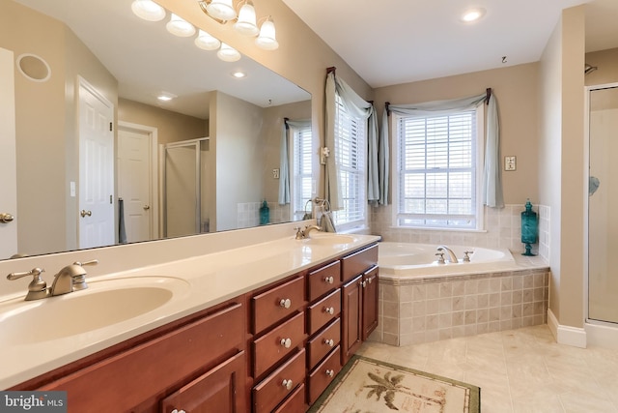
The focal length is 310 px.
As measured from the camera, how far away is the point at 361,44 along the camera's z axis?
286 cm

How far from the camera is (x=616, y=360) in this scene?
216cm

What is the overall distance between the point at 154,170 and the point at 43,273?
0.58 meters

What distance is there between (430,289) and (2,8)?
2719 mm

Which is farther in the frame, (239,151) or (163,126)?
(239,151)

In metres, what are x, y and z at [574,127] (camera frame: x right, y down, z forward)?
(1.98, -0.59, 2.34)

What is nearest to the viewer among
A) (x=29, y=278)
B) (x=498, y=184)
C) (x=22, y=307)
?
(x=22, y=307)

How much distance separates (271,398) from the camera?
1.20 meters

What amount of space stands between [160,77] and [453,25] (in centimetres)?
234

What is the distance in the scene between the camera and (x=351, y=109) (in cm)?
324

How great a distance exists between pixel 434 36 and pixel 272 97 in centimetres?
162

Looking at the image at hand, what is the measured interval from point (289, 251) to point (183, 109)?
917 mm

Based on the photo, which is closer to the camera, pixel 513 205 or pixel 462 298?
pixel 462 298

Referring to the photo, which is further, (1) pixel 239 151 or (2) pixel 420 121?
(2) pixel 420 121

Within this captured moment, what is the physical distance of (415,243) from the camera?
3.78 metres

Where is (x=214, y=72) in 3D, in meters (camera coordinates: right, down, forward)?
(-0.51, -0.73, 1.71)

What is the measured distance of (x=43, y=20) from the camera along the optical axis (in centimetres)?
102

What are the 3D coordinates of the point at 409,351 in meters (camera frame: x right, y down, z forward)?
(0.74, 1.07, 2.30)

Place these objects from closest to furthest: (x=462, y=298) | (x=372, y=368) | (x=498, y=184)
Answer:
(x=372, y=368) → (x=462, y=298) → (x=498, y=184)

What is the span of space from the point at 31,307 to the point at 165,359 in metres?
0.40

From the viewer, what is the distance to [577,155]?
2326mm

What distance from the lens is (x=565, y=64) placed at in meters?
2.37

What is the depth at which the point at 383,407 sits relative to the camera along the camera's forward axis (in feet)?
5.52
